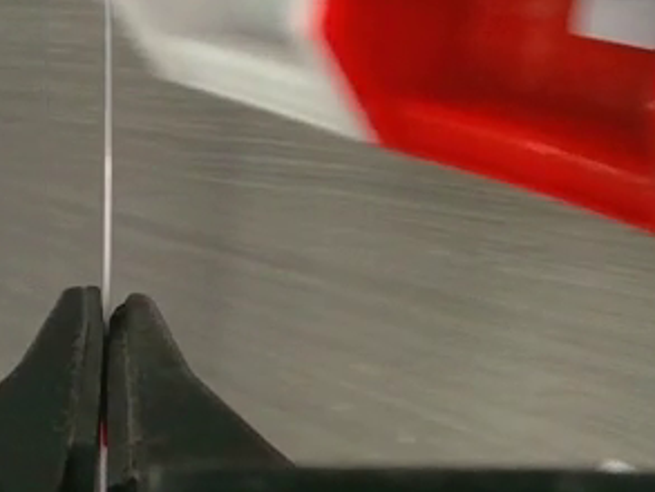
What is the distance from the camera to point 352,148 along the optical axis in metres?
0.411

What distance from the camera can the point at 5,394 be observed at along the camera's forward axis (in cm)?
9.7

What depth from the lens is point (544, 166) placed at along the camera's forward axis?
0.314m

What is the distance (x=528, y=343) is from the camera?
0.371 metres

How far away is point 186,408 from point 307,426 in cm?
34.9

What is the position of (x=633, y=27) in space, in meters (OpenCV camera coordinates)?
(0.094, -0.069, 0.327)

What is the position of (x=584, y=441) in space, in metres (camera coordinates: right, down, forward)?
(0.085, 0.067, 0.361)

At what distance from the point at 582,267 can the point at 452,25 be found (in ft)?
0.312

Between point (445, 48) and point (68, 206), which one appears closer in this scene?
point (445, 48)

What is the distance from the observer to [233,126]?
452 millimetres

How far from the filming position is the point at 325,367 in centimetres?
43.0

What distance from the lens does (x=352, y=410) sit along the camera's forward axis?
0.423 meters

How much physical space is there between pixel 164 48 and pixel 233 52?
4.2cm

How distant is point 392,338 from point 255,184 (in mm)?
96

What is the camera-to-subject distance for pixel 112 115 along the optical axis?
508mm

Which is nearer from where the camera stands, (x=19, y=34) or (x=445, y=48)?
(x=445, y=48)

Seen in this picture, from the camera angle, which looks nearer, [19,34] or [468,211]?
[468,211]

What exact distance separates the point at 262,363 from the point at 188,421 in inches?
14.31

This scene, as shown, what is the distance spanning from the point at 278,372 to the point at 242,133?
0.363ft

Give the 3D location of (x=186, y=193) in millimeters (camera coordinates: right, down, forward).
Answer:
(-71, -26, 477)

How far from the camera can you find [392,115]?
0.343 metres
